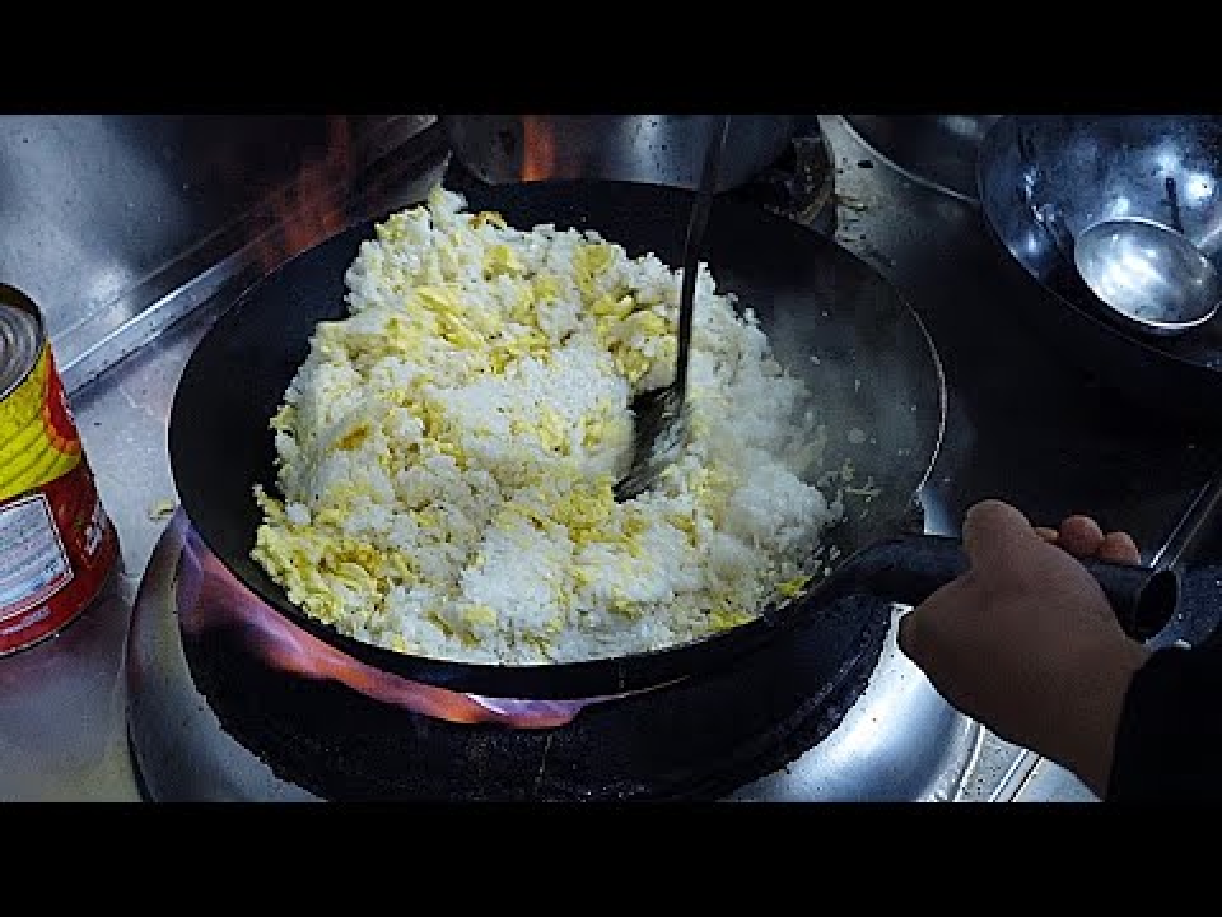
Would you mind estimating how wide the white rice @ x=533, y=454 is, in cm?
29.8
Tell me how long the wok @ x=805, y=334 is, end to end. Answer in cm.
54.3
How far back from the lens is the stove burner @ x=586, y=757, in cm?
111.1
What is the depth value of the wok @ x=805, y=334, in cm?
123.5
